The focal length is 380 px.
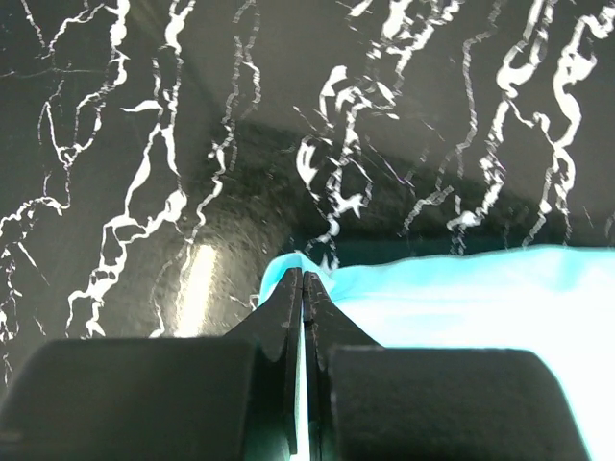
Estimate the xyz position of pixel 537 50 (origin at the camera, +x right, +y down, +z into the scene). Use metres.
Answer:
(0.155, -0.124, 0.251)

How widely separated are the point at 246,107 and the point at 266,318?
178mm

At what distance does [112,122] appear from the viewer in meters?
0.233

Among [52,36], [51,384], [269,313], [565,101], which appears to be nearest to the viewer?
[51,384]

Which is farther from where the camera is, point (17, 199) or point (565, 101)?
point (565, 101)

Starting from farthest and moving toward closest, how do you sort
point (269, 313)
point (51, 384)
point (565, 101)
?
point (565, 101) → point (269, 313) → point (51, 384)

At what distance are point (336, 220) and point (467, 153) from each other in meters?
0.100

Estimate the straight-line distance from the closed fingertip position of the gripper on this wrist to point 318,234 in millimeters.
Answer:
101

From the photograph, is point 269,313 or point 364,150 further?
point 364,150

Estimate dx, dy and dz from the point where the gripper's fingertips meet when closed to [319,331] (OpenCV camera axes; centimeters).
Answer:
(0.4, 0.4, -6.1)

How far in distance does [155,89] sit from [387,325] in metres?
0.210

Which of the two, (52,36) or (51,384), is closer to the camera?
(51,384)

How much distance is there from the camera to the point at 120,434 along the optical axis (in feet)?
0.097

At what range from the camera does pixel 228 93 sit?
23.8cm

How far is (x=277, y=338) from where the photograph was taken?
8.4 cm

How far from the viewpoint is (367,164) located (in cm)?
24.7

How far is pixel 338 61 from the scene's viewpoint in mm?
241

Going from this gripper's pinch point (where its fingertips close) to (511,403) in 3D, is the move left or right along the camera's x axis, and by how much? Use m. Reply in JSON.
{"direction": "right", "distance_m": 0.019}

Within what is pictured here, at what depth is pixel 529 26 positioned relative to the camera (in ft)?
0.817

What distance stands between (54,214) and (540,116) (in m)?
0.328

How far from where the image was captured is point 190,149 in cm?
23.8

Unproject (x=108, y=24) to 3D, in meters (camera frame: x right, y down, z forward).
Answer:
(-0.124, -0.130, 0.229)

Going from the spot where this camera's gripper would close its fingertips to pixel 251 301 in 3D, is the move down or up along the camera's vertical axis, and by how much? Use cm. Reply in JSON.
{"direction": "down", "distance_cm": 2.5}

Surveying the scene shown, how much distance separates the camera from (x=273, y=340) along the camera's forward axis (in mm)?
82

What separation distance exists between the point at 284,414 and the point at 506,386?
41 millimetres

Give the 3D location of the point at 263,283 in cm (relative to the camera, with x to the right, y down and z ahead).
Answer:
(-2.9, 3.2, 24.3)

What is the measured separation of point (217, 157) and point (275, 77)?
63 mm
